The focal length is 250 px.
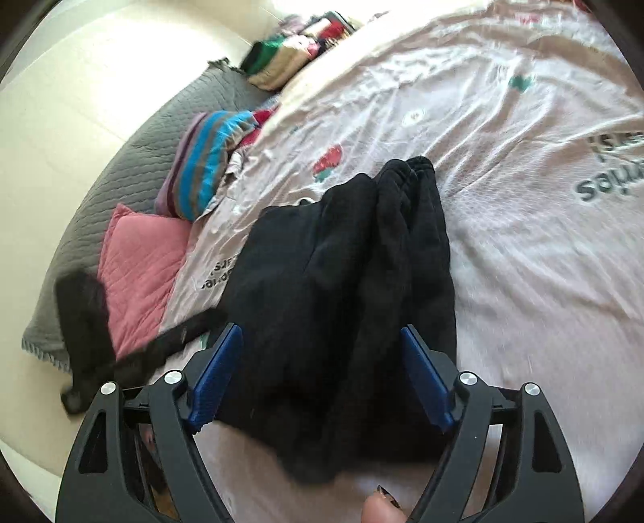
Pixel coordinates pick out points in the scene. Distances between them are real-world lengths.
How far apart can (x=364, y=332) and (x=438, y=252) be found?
0.221 feet

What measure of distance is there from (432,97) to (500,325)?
27.6 centimetres

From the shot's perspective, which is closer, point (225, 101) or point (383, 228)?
point (383, 228)

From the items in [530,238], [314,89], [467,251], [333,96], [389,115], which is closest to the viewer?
[530,238]

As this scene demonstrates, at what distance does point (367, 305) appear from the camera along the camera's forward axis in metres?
0.13

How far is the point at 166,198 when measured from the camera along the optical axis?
2.685 ft

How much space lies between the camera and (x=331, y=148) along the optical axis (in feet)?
1.16

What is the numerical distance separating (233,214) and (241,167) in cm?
30.4

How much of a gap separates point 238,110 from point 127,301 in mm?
1294

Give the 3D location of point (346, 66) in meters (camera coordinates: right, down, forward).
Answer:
(0.087, -0.642, 0.608)

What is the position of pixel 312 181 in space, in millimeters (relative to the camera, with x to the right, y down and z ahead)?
(-11, -121, 347)

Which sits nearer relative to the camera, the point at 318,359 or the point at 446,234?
the point at 318,359

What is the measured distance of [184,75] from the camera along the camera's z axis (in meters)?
1.29

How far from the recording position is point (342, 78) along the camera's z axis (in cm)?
47.4

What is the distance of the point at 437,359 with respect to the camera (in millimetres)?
83

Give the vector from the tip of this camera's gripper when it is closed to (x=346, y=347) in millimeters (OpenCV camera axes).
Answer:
(13, 8, -2)

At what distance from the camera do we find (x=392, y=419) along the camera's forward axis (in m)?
0.11

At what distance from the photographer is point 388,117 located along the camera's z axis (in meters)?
0.28

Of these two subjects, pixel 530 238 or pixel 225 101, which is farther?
pixel 225 101

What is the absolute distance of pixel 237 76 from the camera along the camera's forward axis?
137.3 centimetres

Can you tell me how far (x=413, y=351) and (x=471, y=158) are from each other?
16.7 centimetres

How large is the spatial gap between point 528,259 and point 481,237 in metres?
0.04

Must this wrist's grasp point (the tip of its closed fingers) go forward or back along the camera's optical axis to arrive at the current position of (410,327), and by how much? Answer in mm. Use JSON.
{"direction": "back", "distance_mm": 24}

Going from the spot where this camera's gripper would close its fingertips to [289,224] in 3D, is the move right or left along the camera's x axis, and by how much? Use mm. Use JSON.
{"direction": "left", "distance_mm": 31}

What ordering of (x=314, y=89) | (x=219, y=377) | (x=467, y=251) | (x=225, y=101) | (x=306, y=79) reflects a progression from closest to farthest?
(x=219, y=377) → (x=467, y=251) → (x=314, y=89) → (x=306, y=79) → (x=225, y=101)

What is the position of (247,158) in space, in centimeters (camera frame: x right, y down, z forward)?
(-24.1, -35.3, 74.5)

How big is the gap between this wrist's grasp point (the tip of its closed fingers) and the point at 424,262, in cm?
7.3
